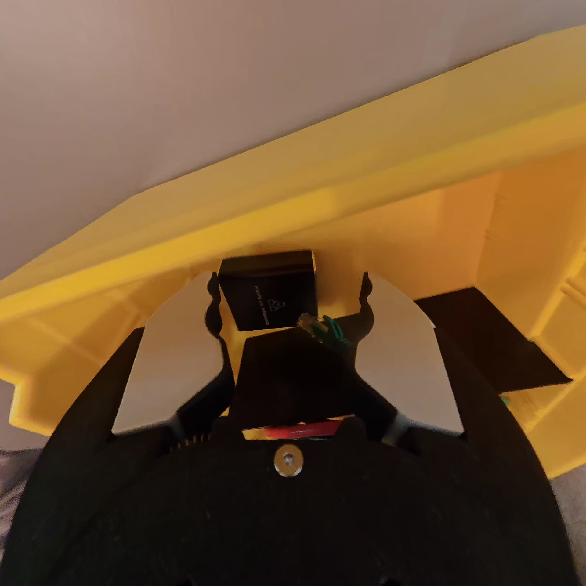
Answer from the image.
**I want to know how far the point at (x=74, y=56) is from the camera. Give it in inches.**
3.7 inches

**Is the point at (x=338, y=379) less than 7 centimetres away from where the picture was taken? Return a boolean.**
false

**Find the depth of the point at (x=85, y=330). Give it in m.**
0.092 metres

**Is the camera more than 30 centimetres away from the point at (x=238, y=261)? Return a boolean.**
false

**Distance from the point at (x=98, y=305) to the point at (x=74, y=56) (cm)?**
9.5 centimetres

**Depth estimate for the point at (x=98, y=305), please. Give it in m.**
0.098 metres

